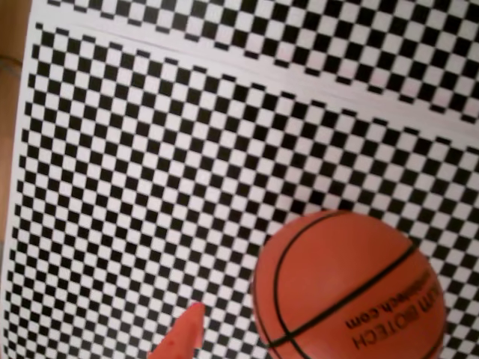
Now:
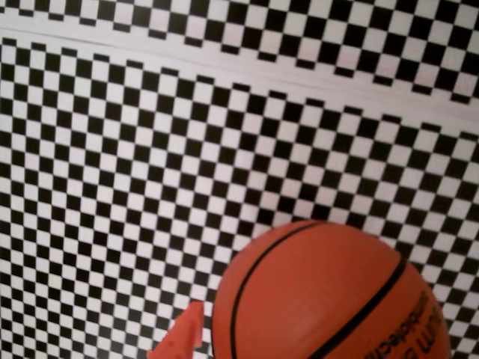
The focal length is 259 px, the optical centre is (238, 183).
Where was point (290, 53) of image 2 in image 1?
[331, 70]
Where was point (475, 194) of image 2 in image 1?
[475, 198]
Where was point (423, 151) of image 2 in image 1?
[436, 160]
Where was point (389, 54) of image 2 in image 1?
[412, 78]
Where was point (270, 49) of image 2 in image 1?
[315, 66]
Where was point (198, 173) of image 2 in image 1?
[243, 165]
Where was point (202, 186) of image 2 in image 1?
[245, 177]
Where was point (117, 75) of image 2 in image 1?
[183, 77]
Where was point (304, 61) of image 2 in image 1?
[342, 78]
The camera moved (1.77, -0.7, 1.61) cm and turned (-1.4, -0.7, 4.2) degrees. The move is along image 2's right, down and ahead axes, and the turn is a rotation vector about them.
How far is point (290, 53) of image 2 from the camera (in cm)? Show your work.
In image 1: (331, 70)
Lens distortion: small
Without the rotation = (331, 70) rotated by (1.4, 0.7, -4.2) degrees = (327, 55)
Disparity in x = 327 - 290 = 37 px
Pixels from centre = 327 - 238 = 89 px
Depth = (focal length * move right - pixels from centre * move ahead) / disparity = (259 * 1.77 - 89 * 1.61) / 37 = (458.43 - 143.29) / 37 = 315.14 / 37 = 8.5 cm
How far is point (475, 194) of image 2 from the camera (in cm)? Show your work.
In image 1: (475, 198)
Lens distortion: small
Without the rotation = (475, 198) rotated by (1.4, 0.7, -4.2) degrees = (481, 174)
Disparity in y = 174 - 194 = -20 px
Pixels from centre = 174 - 183 = -9 px
Depth = (focal length * move down - pixels from centre * move ahead) / disparity = (259 * (-0.7) - (-9) * 1.61) / (-20) = (-181.3 - (-14.49)) / (-20) = -166.81 / (-20) = 8.3 cm
